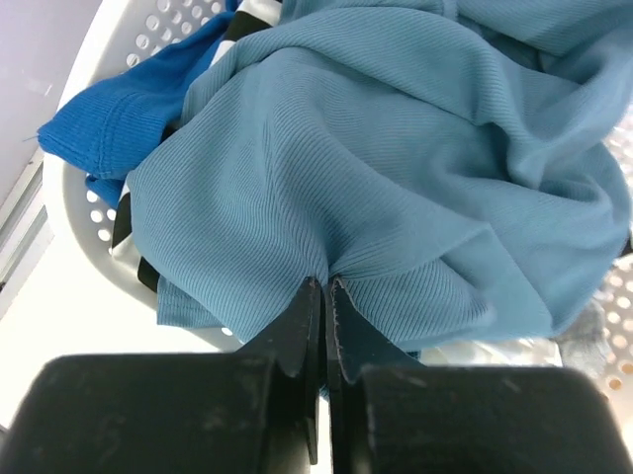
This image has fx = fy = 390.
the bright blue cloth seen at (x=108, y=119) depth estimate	17.3 centimeters
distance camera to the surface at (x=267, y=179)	14.8 centimeters
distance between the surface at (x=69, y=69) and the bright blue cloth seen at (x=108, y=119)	17.6 centimeters
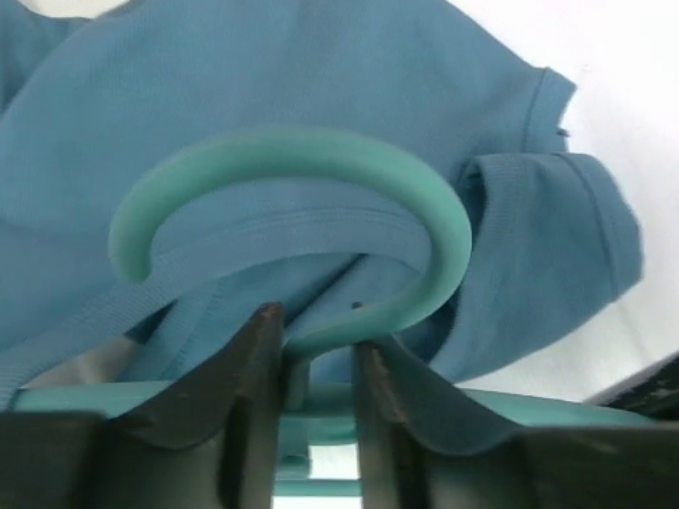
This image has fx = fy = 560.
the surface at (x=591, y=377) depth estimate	31.1 centimeters
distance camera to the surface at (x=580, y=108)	33.0 centimeters
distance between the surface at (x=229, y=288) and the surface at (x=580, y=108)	23.3 centimeters
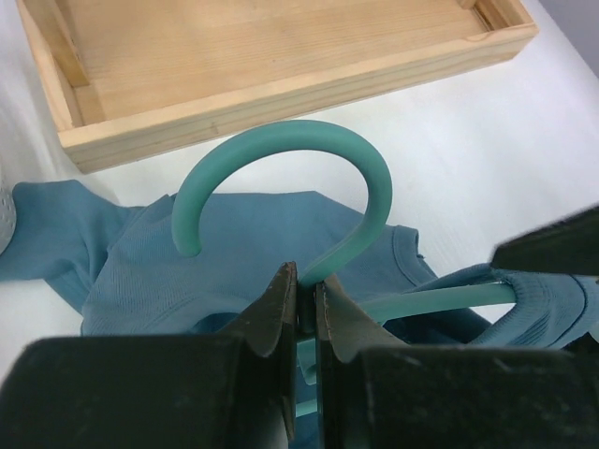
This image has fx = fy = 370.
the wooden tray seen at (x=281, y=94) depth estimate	35.9 centimeters
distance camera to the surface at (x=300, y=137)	8.1 centimeters
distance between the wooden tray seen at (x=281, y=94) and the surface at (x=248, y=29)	13.5 centimeters
